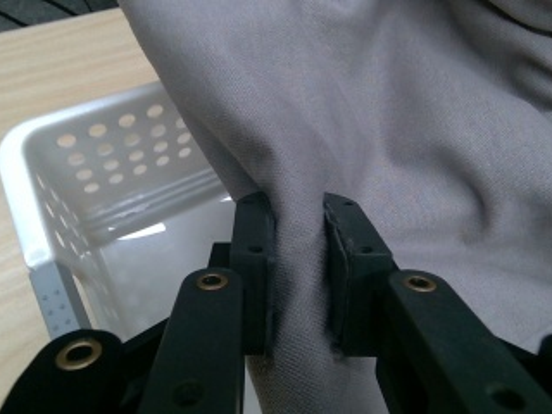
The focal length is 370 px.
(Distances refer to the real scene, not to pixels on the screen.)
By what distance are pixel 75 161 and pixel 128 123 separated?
34 millimetres

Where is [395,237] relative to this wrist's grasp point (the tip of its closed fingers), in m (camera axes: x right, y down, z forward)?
(0.042, 0.006, 0.039)

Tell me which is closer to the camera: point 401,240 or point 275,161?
point 275,161

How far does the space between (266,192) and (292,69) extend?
1.72 inches

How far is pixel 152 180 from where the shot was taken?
9.18 inches

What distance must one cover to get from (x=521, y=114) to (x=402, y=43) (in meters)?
0.061

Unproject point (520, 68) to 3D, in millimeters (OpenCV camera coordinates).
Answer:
(109, -62, 170)

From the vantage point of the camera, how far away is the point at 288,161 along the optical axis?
0.314 ft

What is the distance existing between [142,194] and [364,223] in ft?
0.604

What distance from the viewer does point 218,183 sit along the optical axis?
10.12 inches

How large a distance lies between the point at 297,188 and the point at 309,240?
0.53 inches

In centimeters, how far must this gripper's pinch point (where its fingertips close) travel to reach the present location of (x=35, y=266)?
10.0

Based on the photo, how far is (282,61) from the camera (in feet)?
0.378

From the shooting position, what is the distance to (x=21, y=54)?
0.881 feet

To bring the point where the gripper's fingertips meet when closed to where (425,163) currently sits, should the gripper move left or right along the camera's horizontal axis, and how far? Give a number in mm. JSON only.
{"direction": "right", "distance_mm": 59}

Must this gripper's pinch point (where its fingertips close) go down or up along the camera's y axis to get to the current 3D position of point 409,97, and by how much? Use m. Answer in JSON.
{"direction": "up", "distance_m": 0.055}

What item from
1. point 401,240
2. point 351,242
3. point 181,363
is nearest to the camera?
point 181,363

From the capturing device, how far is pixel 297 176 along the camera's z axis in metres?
0.097

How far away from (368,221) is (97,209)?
189 mm

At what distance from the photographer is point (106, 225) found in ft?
0.750

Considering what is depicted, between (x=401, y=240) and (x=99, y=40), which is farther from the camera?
(x=99, y=40)

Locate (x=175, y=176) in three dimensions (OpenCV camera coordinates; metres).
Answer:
(-0.066, -0.020, 0.242)

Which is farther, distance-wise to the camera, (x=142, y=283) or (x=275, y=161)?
(x=142, y=283)

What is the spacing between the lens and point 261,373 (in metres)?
0.086

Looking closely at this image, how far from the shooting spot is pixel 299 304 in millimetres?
87

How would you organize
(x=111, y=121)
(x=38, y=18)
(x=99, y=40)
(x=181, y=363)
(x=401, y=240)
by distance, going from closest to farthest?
(x=181, y=363)
(x=401, y=240)
(x=111, y=121)
(x=99, y=40)
(x=38, y=18)

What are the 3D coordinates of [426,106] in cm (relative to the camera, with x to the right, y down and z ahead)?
(6.5, -4.4, 16.4)
